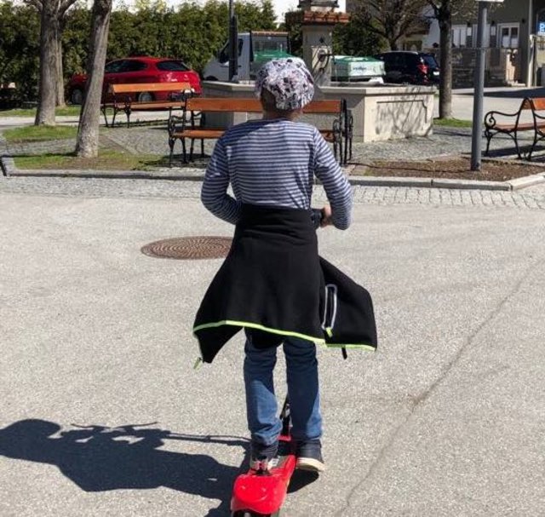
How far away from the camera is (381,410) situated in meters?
4.87

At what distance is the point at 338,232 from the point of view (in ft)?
31.4

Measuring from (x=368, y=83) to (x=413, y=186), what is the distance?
34.3 ft

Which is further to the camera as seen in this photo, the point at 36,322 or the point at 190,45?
the point at 190,45

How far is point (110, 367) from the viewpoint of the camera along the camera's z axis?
554 cm

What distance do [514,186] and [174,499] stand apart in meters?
9.07

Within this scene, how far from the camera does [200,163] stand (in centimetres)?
1442

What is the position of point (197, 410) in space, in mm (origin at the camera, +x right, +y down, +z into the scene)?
(-374, 765, 4848)

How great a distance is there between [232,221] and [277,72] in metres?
0.64

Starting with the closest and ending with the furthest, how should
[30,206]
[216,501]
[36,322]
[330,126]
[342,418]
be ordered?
1. [216,501]
2. [342,418]
3. [36,322]
4. [30,206]
5. [330,126]

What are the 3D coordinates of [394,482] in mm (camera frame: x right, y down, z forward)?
(515, 944, 4074)

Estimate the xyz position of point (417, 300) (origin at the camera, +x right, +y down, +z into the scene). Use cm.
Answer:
(105, 30, 701)

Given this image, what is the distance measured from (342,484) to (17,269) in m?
4.70

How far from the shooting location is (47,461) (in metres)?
4.31

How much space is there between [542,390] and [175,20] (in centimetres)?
3329

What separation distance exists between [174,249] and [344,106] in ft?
19.1

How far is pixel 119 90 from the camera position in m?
22.8

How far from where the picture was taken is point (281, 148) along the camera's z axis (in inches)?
142

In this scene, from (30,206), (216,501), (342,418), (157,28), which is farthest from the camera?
(157,28)

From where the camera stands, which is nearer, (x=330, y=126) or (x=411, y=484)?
(x=411, y=484)

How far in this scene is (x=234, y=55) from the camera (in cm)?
2595

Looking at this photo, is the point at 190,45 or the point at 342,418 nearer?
the point at 342,418

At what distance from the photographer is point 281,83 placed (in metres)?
3.56
